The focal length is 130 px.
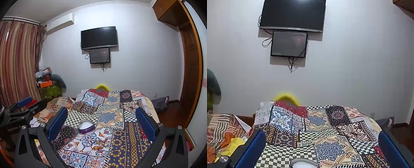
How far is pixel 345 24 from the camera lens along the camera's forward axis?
4.964ft

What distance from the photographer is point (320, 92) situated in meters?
1.622

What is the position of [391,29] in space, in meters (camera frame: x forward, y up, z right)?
(1.580, 0.816, 1.137)

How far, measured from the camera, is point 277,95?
157.0 cm

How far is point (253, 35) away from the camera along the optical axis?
1422 millimetres

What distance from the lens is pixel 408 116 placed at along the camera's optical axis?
1.840m

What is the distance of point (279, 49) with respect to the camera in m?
1.419

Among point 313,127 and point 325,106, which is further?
point 325,106

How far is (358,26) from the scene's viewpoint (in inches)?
60.35

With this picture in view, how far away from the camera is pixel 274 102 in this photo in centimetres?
89.5

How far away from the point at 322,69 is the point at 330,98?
383 mm

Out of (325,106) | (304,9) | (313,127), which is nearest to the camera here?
(313,127)

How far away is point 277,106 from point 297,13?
1.098 meters

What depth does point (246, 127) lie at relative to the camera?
36.89 inches

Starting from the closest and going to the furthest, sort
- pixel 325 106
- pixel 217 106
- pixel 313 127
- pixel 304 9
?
pixel 313 127 < pixel 325 106 < pixel 304 9 < pixel 217 106

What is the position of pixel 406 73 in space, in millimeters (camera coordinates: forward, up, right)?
(1723, 183, 1506)

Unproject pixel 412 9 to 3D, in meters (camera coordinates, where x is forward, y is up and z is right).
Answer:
(1.437, 1.248, 1.582)

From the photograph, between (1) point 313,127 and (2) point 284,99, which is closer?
(1) point 313,127

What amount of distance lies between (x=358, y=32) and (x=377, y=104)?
3.398 feet

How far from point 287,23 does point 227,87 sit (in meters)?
1.063

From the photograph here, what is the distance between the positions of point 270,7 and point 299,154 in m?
1.494

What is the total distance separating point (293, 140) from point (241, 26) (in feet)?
4.808

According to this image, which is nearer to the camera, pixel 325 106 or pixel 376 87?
pixel 325 106
